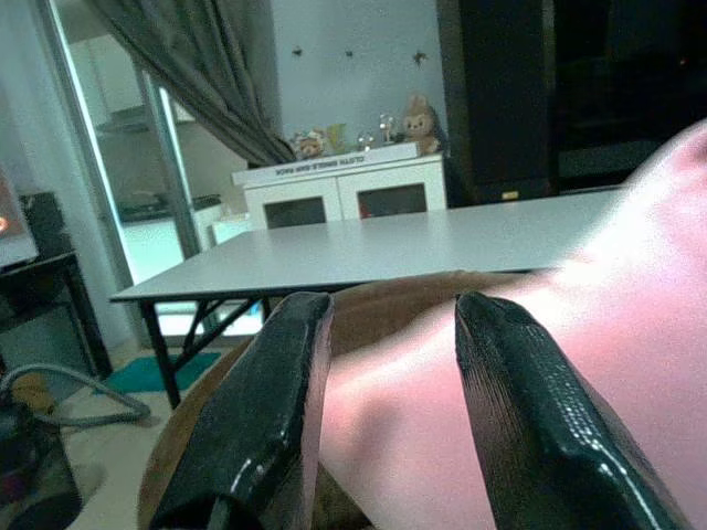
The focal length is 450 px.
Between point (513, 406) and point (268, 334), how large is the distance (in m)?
0.041

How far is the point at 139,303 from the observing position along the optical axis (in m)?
1.000

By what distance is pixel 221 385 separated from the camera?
0.225 feet

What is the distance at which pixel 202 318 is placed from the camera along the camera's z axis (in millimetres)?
1090

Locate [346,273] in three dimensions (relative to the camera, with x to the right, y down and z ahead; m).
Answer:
(-0.027, 0.017, 0.952)

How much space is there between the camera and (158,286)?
103.5cm

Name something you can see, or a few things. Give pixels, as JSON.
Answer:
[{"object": "grey curtain", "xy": [189, 66]}, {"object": "white cabinet", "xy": [348, 188]}]

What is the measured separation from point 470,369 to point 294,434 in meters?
0.045

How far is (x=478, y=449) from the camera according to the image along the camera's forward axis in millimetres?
87

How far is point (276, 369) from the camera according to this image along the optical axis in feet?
0.221

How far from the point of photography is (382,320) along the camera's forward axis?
0.777 metres

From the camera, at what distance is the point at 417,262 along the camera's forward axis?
953mm

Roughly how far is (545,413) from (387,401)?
87 millimetres

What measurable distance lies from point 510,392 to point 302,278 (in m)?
0.907

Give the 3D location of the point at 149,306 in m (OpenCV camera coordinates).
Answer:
(-0.480, 0.094, 1.027)
